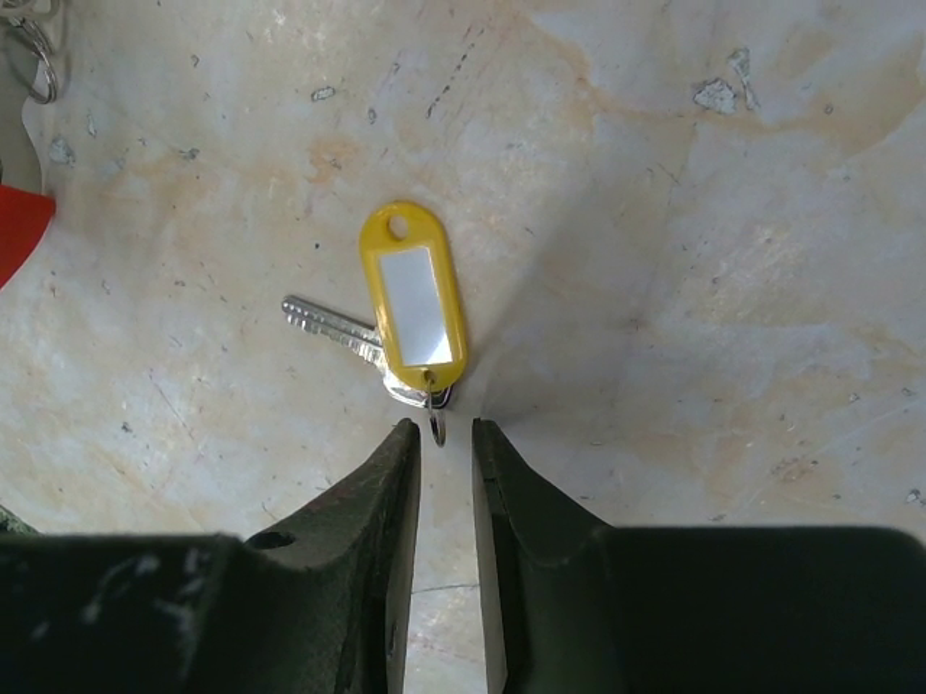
What does the yellow-tagged key at 402,239 measure lengthwise, in centimeters? Reply in plain English.
=> 4.9 centimetres or so.
Judging by the image, how wide do you think the yellow-tagged key at 402,239 is, in centimeters? Reply in plain English.
=> Probably around 2.2 centimetres.
How far does the camera sit from the yellow-tagged key at 402,239, in centimeters? Reply in plain English.
=> 13.9 centimetres, roughly.
